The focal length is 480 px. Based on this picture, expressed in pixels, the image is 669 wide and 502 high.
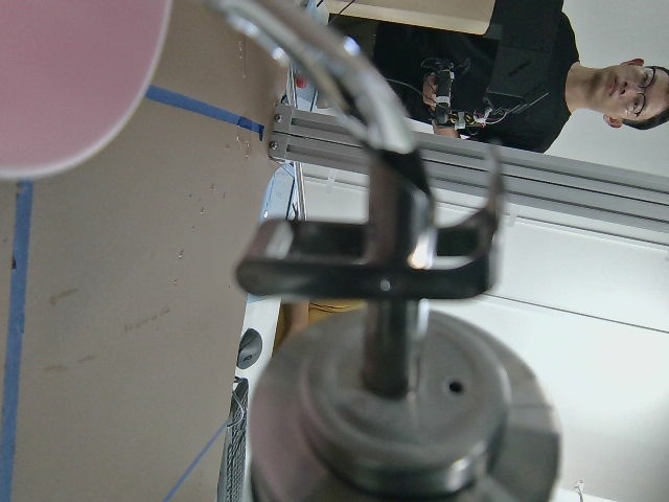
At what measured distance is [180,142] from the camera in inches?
14.95

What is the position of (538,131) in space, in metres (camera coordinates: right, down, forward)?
(0.599, -0.349, 1.426)

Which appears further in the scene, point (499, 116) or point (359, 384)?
point (499, 116)

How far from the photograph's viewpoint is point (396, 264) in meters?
0.139

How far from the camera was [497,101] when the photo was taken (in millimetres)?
1190

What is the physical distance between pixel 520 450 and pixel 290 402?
0.243 ft

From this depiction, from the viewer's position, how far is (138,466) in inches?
16.73

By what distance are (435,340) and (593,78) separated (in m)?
1.482

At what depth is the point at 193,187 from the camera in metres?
0.420

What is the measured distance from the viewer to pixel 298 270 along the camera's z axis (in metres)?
0.147

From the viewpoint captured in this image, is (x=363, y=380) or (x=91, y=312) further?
(x=91, y=312)

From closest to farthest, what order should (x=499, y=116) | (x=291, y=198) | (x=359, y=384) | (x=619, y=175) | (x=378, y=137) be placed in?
(x=378, y=137) → (x=359, y=384) → (x=619, y=175) → (x=291, y=198) → (x=499, y=116)

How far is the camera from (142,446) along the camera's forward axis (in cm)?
42.6

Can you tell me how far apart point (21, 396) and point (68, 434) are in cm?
6.3

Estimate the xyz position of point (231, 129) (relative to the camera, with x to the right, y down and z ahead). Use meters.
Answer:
(-0.103, -0.119, 0.479)

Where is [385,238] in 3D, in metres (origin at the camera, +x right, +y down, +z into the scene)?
(0.014, -0.003, 0.139)

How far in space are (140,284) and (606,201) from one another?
49.0 cm

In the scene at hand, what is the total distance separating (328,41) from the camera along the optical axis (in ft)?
0.482

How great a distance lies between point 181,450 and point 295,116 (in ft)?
1.311

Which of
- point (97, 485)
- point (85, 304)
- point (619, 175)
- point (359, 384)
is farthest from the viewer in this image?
point (619, 175)

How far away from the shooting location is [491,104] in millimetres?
1198

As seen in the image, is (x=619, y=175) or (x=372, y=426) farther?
(x=619, y=175)
